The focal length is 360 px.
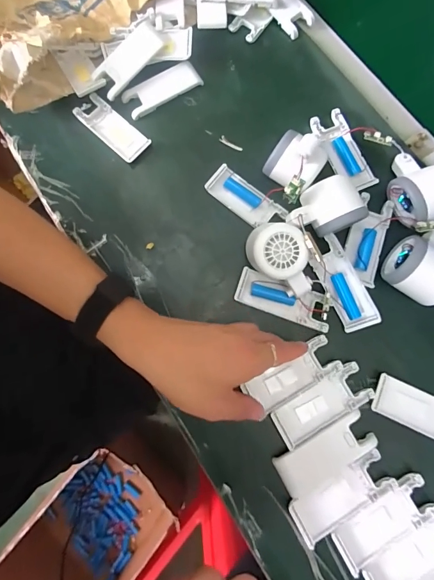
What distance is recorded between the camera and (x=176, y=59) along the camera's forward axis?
0.41m

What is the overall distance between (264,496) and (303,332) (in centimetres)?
16.6

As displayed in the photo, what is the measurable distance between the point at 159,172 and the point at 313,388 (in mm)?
299

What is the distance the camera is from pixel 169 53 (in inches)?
15.96

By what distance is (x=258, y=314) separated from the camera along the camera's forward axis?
0.42 m

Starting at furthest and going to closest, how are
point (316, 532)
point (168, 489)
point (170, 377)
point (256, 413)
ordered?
point (168, 489), point (316, 532), point (256, 413), point (170, 377)

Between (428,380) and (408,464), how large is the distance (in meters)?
0.09

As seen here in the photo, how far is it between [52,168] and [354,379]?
429mm

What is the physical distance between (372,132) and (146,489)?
3.768 ft

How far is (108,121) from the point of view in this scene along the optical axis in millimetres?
424

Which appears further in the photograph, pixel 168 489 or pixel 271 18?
pixel 168 489

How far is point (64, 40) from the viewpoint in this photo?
375 mm

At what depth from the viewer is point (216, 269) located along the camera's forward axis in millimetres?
414

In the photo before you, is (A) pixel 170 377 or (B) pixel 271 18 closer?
(A) pixel 170 377

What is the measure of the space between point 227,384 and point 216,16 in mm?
453

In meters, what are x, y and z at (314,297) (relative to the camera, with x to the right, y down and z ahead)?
(0.106, 0.002, 0.415)

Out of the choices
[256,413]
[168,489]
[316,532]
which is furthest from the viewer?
[168,489]

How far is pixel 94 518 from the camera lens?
116.6 centimetres

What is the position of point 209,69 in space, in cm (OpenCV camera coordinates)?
(-1.0, -29.7, 43.3)

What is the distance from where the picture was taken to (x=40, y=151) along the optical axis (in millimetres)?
421

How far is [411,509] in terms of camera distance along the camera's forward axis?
0.42 m

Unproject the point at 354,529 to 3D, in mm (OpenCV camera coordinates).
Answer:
(131, 221, 412)

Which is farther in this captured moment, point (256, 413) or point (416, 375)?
point (416, 375)
